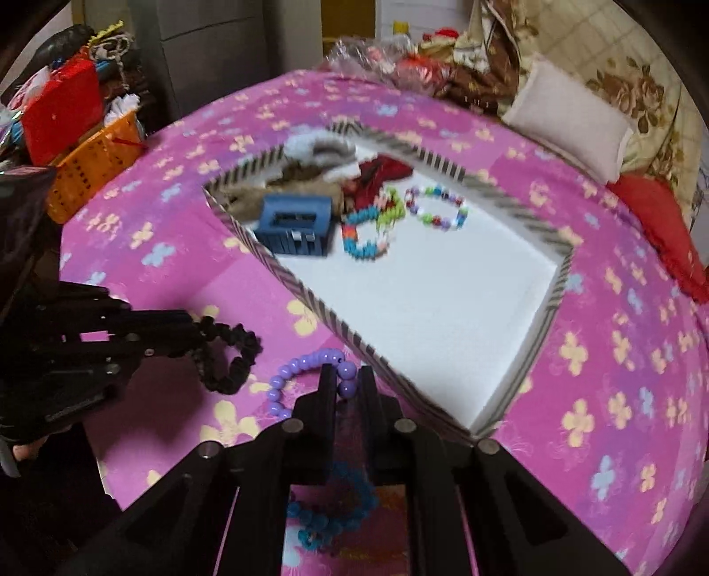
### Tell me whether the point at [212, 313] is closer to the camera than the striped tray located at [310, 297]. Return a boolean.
false

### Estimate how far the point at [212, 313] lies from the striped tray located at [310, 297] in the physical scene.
9.4 cm

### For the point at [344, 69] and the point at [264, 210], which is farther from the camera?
the point at [344, 69]

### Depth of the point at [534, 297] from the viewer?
20.5 cm

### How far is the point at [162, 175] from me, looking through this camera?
34.7 cm

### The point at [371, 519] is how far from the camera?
12.6 cm

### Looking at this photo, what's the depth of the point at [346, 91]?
54.2 cm

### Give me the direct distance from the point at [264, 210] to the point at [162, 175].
29.3 cm

